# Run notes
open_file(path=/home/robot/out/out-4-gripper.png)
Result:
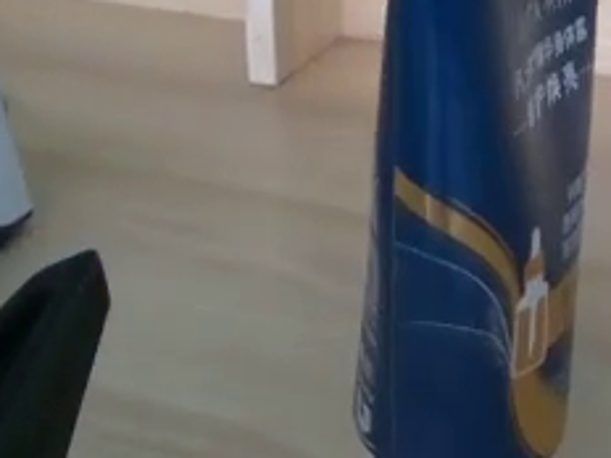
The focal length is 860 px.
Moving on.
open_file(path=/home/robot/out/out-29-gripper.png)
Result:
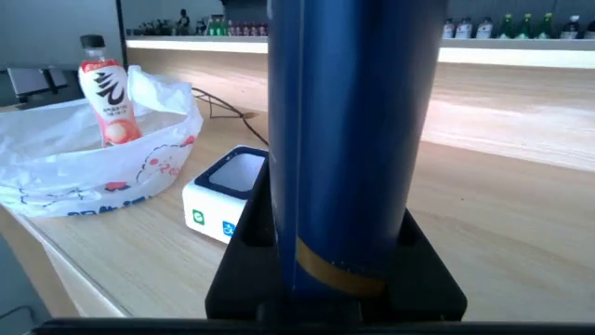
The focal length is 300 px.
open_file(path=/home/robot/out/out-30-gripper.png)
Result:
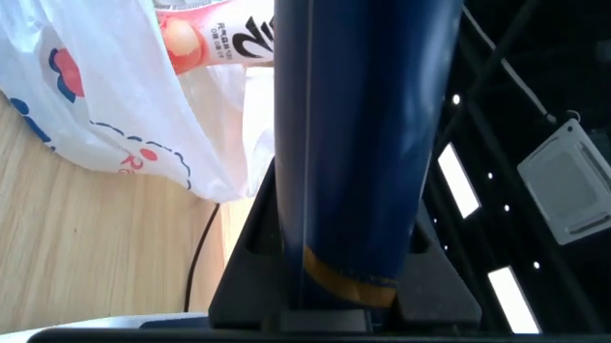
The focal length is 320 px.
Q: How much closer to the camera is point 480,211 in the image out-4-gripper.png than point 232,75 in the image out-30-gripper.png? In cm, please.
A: 15.5
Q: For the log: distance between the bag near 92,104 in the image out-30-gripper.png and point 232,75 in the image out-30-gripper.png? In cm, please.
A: 16.3
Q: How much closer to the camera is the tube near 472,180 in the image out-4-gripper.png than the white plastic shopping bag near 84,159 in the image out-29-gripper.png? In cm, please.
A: 22.1
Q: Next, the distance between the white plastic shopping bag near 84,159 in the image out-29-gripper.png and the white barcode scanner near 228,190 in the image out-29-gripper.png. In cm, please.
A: 20.2
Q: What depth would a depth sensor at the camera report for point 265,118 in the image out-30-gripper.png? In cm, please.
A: 26.3
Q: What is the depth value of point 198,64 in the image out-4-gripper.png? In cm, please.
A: 55.9
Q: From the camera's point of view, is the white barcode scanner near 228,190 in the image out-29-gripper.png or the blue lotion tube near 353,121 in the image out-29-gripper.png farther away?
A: white barcode scanner
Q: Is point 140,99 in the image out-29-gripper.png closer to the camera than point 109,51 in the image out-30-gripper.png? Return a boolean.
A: False
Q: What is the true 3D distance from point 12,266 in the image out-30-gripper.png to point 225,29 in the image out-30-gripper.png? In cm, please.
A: 22.3
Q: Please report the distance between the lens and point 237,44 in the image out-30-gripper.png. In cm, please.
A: 28.2
